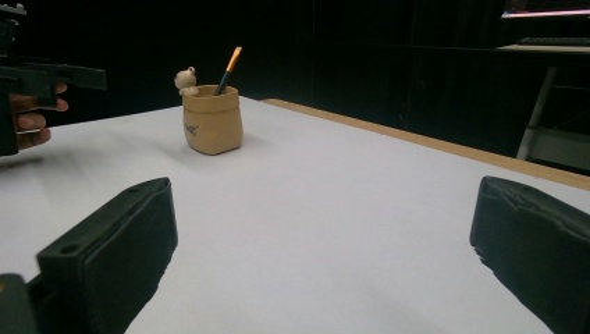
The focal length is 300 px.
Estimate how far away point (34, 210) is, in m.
0.279
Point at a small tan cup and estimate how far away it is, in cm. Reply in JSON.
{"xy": [213, 130], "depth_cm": 38.4}
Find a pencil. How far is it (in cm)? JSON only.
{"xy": [224, 80], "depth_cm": 41.3}
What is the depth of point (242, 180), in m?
0.335
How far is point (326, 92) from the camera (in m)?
1.683
